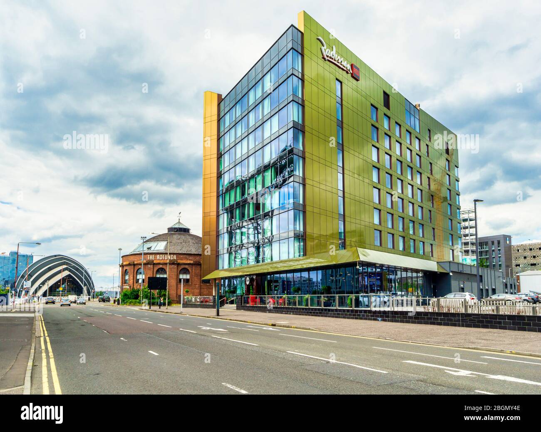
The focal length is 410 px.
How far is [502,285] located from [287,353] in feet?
232

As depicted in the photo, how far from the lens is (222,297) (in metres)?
55.1

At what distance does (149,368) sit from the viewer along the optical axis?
10.4m

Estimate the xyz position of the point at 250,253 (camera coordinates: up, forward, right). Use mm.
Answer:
(-4717, 50938, -2462)

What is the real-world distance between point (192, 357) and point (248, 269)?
36582 millimetres

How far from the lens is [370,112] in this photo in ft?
182

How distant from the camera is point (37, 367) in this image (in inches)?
434

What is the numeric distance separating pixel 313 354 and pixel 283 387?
16.9ft

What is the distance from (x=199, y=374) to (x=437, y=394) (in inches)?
200

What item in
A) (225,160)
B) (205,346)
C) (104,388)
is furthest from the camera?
(225,160)

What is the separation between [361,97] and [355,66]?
13.1 ft

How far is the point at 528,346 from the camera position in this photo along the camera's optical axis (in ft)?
49.4

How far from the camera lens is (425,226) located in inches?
2564

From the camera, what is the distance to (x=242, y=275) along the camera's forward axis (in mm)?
49781

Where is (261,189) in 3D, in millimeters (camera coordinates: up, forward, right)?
(3155, 49219, -1077)

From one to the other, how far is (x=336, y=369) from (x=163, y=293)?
68752mm

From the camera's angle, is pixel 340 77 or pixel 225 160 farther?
pixel 225 160

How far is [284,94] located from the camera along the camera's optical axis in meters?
45.5

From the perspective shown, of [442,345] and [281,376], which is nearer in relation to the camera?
[281,376]

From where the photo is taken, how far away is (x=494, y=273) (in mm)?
69062

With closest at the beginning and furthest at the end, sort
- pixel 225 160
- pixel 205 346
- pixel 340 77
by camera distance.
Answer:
pixel 205 346
pixel 340 77
pixel 225 160

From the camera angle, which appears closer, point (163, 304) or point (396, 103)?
point (396, 103)

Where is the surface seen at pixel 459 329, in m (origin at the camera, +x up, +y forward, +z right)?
(-6.02, 21.75, 10.04)
